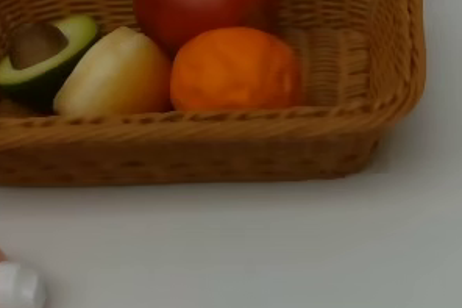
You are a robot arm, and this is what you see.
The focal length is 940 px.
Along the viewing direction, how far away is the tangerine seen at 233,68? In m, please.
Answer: 0.489m.
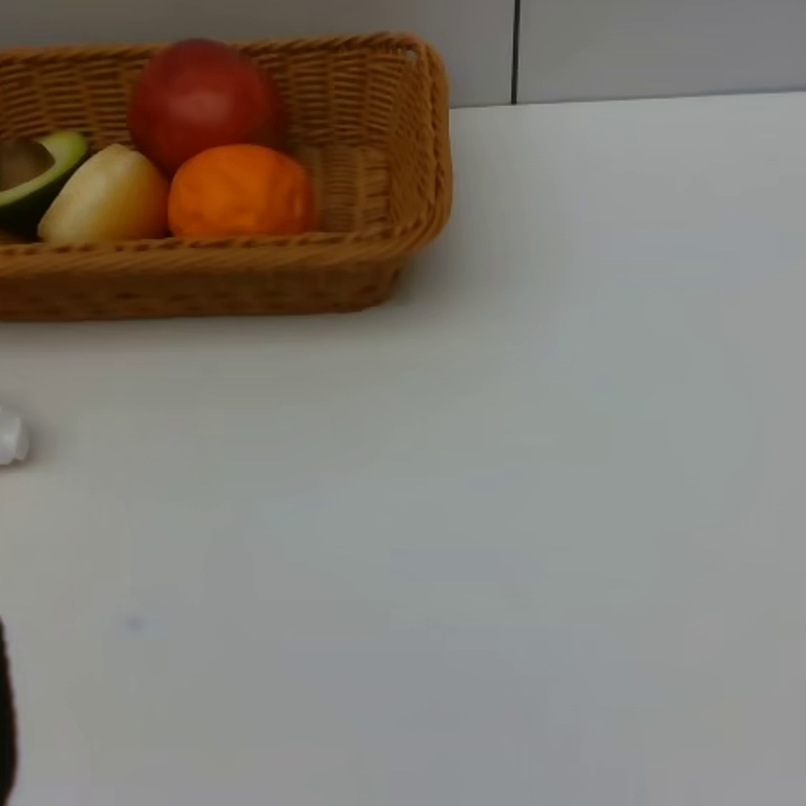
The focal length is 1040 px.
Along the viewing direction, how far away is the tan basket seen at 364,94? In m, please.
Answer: 0.611m.
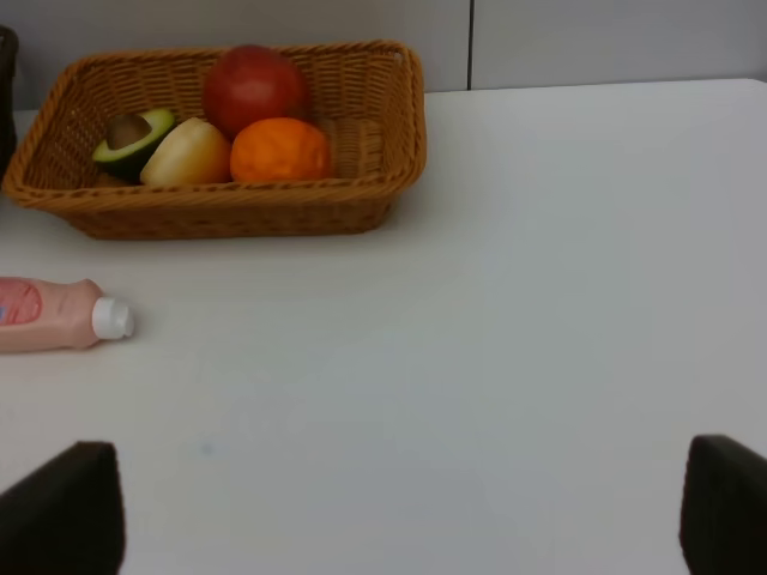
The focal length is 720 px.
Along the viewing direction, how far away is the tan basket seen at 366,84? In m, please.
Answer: 0.612m.
